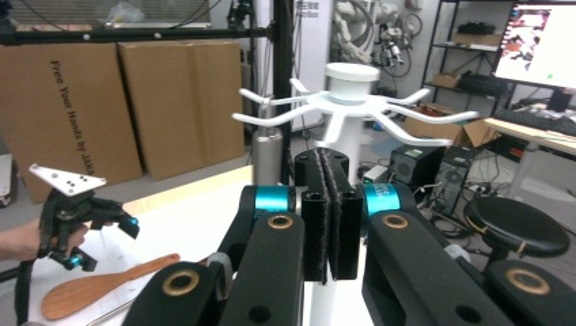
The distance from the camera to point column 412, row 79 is 134.4 inches.
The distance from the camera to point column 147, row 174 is 88.0 inches.
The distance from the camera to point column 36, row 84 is 64.1 inches.
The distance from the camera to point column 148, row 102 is 75.7 inches.
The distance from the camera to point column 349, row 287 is 21.2 inches.
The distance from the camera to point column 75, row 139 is 72.5 inches.
